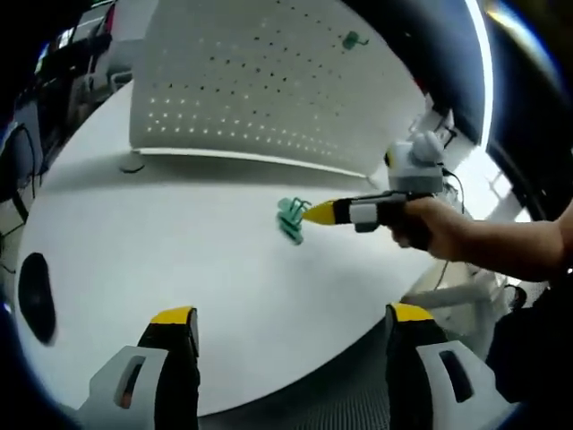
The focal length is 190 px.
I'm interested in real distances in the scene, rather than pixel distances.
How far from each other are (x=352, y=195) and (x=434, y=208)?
0.315 metres

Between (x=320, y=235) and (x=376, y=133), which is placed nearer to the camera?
(x=320, y=235)

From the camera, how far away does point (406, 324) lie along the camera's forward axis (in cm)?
7.3

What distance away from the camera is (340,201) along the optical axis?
0.226 metres

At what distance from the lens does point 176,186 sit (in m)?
0.248

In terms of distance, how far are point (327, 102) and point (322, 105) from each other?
1.2 cm

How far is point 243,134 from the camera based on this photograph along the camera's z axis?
327 mm

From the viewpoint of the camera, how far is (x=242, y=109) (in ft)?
0.929

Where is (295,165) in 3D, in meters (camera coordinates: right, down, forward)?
(0.013, -0.129, 0.446)

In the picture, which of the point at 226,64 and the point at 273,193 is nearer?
the point at 226,64

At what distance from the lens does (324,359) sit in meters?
0.176

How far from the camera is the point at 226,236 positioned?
9.27 inches

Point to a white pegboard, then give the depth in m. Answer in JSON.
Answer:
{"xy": [260, 81], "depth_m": 0.250}

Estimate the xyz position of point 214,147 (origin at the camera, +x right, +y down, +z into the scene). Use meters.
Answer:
(-0.141, -0.134, 0.320)

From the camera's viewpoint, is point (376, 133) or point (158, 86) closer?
point (158, 86)

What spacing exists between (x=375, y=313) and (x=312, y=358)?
135mm

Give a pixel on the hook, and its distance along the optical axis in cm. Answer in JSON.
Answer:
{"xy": [291, 218], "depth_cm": 30.0}

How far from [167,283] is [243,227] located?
12.8 centimetres

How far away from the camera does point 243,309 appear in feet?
0.603
